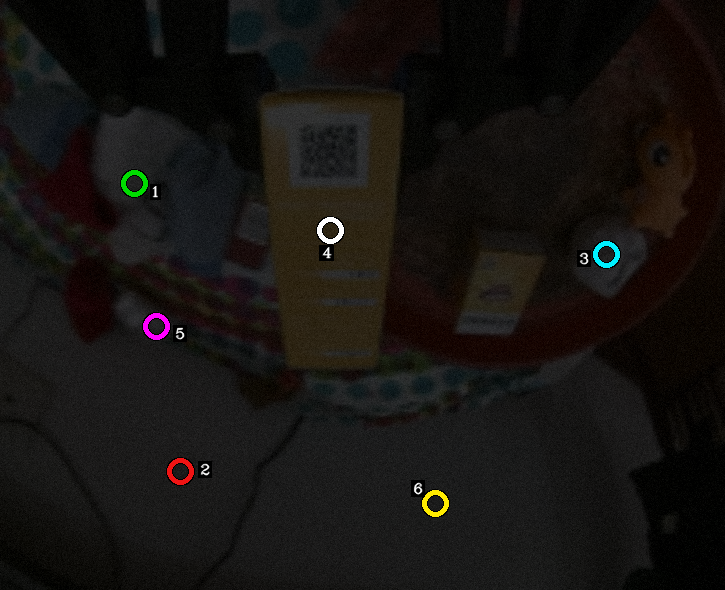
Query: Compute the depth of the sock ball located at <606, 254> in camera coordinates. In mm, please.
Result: 209 mm.
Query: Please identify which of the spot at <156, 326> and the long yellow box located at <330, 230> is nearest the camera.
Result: The long yellow box located at <330, 230>.
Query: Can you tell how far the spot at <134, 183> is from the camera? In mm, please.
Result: 184 mm.
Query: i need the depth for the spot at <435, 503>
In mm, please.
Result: 454 mm.
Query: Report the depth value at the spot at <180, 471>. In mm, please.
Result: 297 mm.
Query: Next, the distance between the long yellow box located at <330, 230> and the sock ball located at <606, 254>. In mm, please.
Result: 218 mm.
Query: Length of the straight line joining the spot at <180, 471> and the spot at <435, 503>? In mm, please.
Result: 352 mm.
